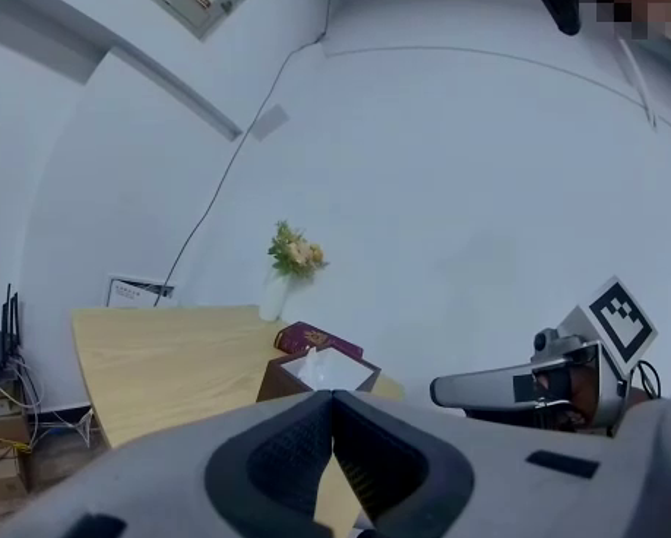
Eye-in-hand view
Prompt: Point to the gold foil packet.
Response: Not in this picture.

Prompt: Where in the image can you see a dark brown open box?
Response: (282, 379)

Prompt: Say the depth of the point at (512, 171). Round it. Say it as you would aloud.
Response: Fifty-six centimetres.

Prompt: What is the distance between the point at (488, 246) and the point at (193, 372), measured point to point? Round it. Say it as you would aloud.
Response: Seventy-six centimetres.

